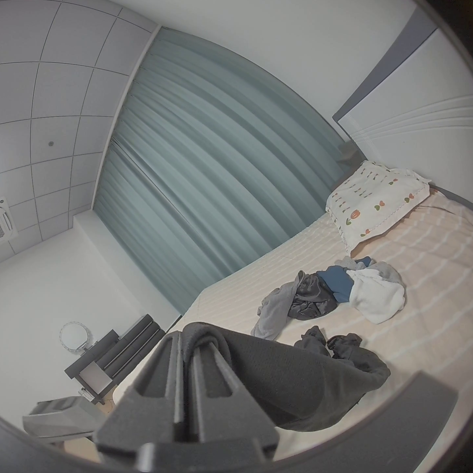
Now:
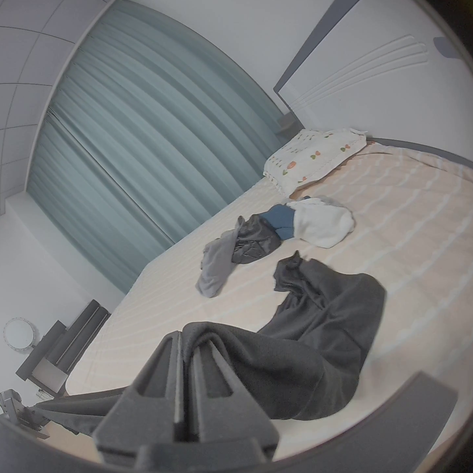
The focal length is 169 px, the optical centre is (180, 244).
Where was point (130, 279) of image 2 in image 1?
[186, 301]
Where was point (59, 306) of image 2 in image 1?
[115, 316]
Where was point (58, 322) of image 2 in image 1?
[112, 331]
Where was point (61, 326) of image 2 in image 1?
[114, 335]
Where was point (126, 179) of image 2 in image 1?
[187, 207]
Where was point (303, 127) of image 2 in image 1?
[365, 158]
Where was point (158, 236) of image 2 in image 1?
[216, 262]
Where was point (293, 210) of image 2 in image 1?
[352, 282]
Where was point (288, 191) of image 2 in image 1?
[350, 244]
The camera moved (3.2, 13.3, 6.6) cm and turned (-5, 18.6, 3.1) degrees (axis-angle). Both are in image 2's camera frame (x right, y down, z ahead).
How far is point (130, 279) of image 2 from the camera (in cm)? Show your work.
Match in image 1: (186, 301)
Lens distortion: small
Corrected for the turn = (186, 301) rotated by (5, -18.6, -3.1) degrees = (133, 288)
Parallax in y = 288 - 279 = 9 px, too small to triangulate
Depth by eye ≈ 271.3 cm
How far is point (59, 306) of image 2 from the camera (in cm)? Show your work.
Match in image 1: (115, 316)
Lens distortion: too large to triangulate
Depth by eye ≈ 235.5 cm
